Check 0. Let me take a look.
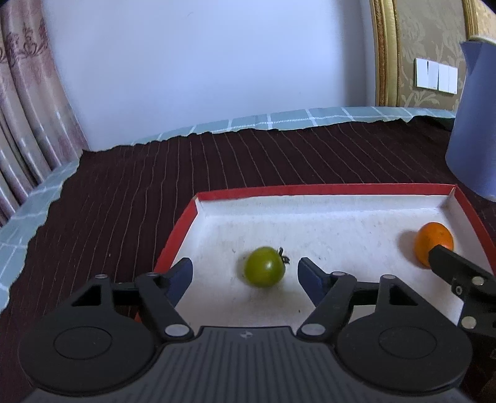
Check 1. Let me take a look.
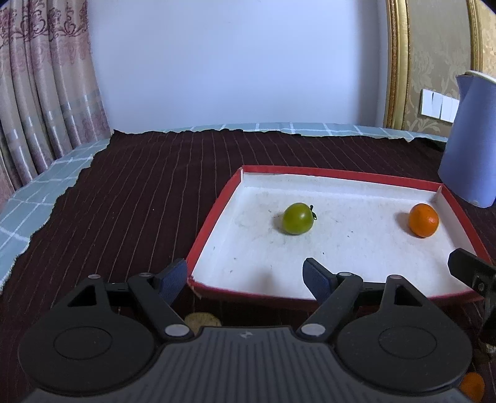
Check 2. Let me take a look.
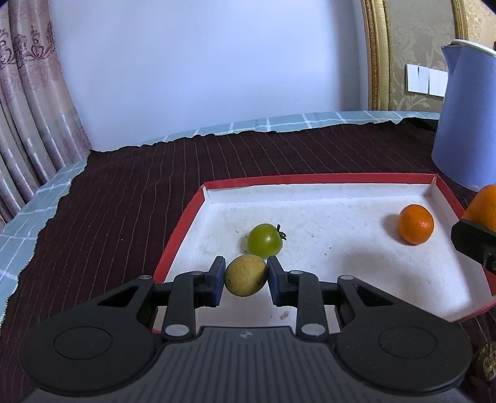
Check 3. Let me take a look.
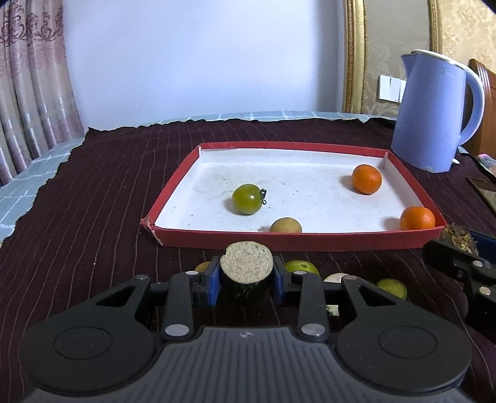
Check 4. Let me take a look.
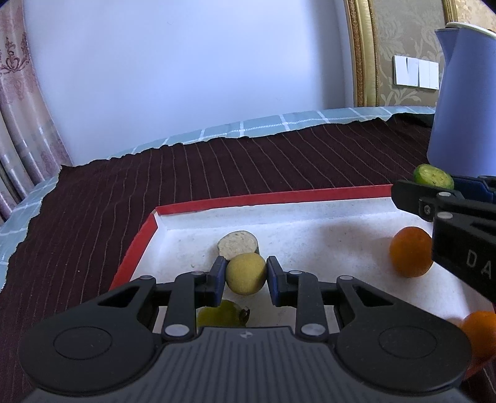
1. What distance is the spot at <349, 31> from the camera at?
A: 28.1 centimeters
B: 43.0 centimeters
B
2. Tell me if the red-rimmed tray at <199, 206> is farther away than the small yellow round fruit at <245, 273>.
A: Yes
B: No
A
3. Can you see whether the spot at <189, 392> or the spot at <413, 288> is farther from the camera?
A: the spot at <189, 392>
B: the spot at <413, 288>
B
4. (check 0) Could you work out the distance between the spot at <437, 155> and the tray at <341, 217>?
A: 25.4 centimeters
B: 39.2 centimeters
A
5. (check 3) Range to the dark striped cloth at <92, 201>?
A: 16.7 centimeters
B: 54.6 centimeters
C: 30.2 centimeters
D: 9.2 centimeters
C
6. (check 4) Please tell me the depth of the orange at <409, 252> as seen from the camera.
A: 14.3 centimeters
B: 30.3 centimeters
A
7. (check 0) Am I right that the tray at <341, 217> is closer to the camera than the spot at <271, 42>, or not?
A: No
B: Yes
B
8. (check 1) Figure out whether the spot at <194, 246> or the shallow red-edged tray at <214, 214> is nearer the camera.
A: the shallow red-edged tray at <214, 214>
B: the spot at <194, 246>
B
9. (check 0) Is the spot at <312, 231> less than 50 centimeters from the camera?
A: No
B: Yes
B
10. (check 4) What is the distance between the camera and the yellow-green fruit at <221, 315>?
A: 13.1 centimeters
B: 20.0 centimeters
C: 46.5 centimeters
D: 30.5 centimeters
A
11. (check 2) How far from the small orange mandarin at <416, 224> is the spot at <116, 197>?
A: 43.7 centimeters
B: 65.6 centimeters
A
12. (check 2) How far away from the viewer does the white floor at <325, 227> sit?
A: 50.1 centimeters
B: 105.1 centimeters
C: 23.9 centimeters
C
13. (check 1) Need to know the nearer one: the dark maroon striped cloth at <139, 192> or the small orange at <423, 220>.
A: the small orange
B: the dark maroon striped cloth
A
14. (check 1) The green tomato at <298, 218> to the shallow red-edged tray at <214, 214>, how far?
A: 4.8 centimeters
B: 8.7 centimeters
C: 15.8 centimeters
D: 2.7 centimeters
B
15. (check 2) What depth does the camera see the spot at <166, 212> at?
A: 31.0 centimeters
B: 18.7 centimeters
A
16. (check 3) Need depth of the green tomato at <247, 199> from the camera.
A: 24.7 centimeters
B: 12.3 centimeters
A
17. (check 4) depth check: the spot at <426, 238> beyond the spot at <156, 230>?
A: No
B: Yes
A
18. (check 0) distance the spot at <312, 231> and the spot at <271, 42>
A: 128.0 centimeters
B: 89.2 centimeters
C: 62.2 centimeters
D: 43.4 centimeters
C
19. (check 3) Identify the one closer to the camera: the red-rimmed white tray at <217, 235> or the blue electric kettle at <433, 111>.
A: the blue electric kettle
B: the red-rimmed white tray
B
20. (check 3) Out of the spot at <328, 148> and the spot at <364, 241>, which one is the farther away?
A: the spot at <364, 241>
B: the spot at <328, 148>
B
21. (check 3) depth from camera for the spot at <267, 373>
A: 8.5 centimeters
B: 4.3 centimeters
B
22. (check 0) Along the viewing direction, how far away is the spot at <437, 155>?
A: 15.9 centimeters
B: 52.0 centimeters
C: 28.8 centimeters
C
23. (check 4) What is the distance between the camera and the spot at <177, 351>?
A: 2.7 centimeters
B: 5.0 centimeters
B
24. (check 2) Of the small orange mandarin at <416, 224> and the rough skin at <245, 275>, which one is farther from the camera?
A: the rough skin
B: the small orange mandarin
B
